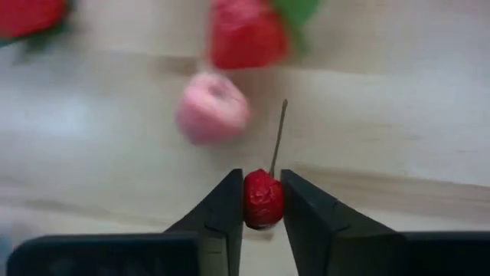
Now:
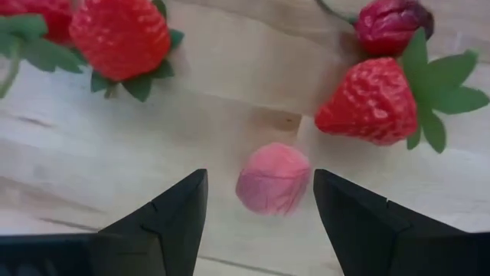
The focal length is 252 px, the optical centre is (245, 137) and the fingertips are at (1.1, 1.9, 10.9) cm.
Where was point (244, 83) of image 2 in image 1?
[142, 34]
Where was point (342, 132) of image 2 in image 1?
[234, 61]
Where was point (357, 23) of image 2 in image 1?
out of view
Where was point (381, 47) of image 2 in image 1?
out of view
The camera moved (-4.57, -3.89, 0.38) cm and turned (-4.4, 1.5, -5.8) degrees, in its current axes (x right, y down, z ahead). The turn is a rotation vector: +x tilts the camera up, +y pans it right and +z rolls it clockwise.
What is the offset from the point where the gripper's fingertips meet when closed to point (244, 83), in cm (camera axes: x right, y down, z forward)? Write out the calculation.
Match in image 1: (142, 34)
Lens distortion: small
Without the rotation = (142, 34) rotated by (4.4, -1.5, 5.8) degrees = (143, -2)
Shift in x = 143 - 244 = -101 px
Pixels from centre = 143 - 245 = -102 px
Depth = (focal length * move right - pixels from centre * move ahead) / shift = (252 * (-4.57) - (-102) * 0.38) / (-101) = (-1151.64 - (-38.76)) / (-101) = -1112.88 / (-101) = 11.0 cm
Right of the camera = (x - centre x) * depth / focal length = (244 - 245) * 11.0 / 252 = 0.0 cm
Down from the camera = (y - centre y) * depth / focal length = (83 - 137) * 11.0 / 252 = -2.4 cm
Offset = (right, down, depth) - fingertips = (0.0, -2.4, 11.0) - (1.1, 1.9, 10.9) = (-1.1, -4.3, 0.1) cm
Is that point where the fingertips would close? no
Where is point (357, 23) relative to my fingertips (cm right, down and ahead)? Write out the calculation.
Match in image 1: out of view, so can't triangulate
Estimated depth ≈ 9.2 cm
Right of the camera = (x - centre x) * depth / focal length = (357 - 245) * 9.2 / 252 = 4.1 cm
Down from the camera = (y - centre y) * depth / focal length = (23 - 137) * 9.2 / 252 = -4.2 cm
Offset = (right, down, depth) - fingertips = (4.1, -4.2, 9.2) - (1.1, 1.9, 10.9) = (3.0, -6.1, -1.7) cm
Is that point where the fingertips would close? no
